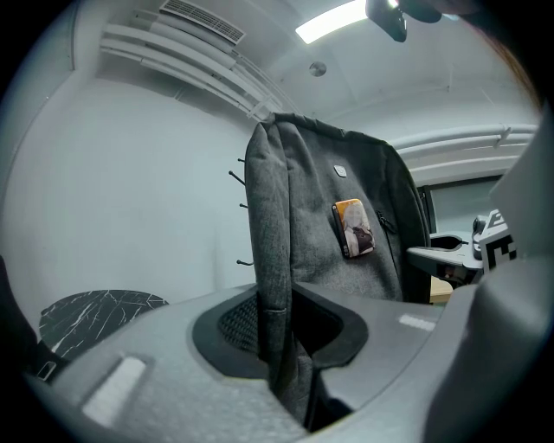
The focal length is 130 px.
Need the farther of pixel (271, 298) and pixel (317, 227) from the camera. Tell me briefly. Farther: pixel (317, 227)
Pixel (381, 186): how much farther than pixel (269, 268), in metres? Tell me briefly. Approximately 0.095 metres.
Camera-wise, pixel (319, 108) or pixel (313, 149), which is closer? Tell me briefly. Pixel (313, 149).
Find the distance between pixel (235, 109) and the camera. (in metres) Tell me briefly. About 1.466 metres.
